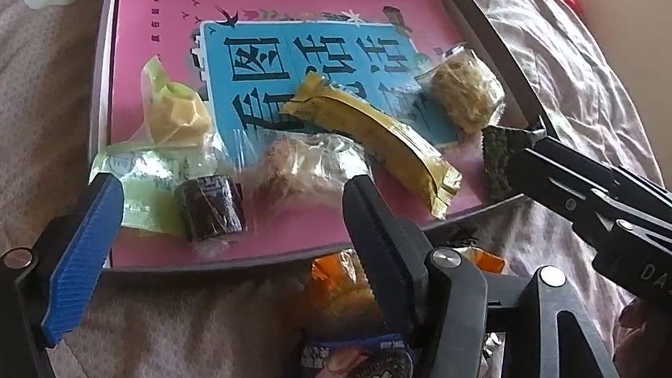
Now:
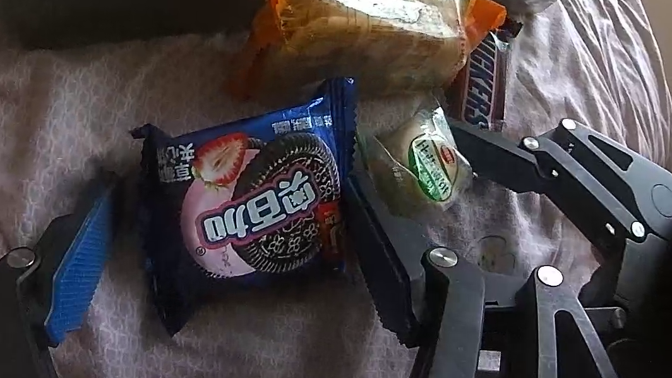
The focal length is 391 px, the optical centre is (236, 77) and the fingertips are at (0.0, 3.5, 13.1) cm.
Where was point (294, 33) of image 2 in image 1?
[337, 301]
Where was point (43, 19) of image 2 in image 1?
[137, 283]
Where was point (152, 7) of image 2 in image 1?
[221, 277]
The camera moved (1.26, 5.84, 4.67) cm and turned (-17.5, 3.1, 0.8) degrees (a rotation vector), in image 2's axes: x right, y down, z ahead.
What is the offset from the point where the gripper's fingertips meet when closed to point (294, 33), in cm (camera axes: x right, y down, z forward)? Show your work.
Match in image 1: (337, 301)
Lens distortion: too large to triangulate
Depth by eye ~ 11.2 cm
Right of the camera = (x - centre x) * depth / focal length = (294 - 236) * 11.2 / 391 = 1.7 cm
Down from the camera = (y - centre y) * depth / focal length = (33 - 77) * 11.2 / 391 = -1.3 cm
From the fingertips = (right, down, depth) - fingertips = (1.7, -1.3, 11.2) - (0.0, 3.5, 13.1) = (1.7, -4.8, -1.9) cm
Between the fingers? no
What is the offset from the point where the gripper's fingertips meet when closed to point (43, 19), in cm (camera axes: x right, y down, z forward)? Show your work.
Match in image 1: (137, 283)
Lens distortion: too large to triangulate
Depth by eye ~ 11.3 cm
Right of the camera ~ -6.1 cm
Down from the camera ~ -1.8 cm
From the fingertips = (right, down, depth) - fingertips = (-6.1, -1.8, 11.3) - (0.0, 3.5, 13.1) = (-6.1, -5.3, -1.8) cm
Between the fingers? no
